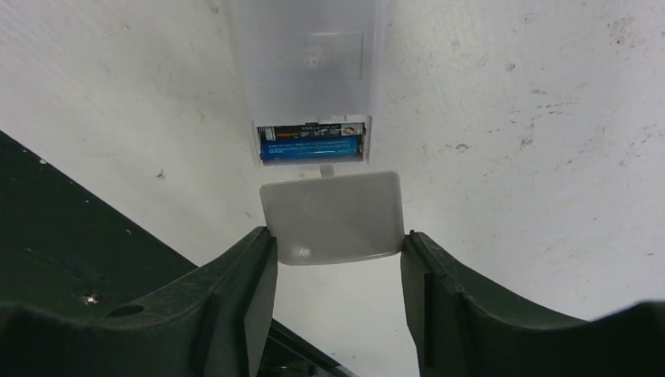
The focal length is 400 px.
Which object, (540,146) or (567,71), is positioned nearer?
(567,71)

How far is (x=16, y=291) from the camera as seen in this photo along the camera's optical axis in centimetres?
25.7

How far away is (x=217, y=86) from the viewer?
0.164m

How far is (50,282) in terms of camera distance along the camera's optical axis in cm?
25.3

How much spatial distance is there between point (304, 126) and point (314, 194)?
0.040 metres

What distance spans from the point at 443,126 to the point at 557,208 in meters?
0.111

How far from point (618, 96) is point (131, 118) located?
0.735 ft

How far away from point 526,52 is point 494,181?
0.078 metres

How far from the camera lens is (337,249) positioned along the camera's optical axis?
0.469 feet

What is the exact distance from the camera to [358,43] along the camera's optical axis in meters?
0.137

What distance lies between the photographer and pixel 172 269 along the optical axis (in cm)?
25.6

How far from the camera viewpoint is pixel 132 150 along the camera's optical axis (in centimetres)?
18.5

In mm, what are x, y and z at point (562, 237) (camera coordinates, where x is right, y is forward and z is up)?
(158, 264, -33)

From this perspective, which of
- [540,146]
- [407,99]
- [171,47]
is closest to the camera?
[171,47]

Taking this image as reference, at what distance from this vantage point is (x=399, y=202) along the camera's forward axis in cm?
13.8

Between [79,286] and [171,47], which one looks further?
[79,286]

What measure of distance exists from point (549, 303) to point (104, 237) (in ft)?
1.129

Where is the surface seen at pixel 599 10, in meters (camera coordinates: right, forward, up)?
(0.106, 0.151, 0.071)

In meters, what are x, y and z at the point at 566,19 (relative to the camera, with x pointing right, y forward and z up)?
(0.094, 0.153, 0.068)

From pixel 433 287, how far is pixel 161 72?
131mm

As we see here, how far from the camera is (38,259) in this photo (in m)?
0.236

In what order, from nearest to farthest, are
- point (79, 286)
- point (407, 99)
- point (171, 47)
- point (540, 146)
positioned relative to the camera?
point (171, 47) < point (407, 99) < point (540, 146) < point (79, 286)

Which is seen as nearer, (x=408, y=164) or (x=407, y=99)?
(x=407, y=99)
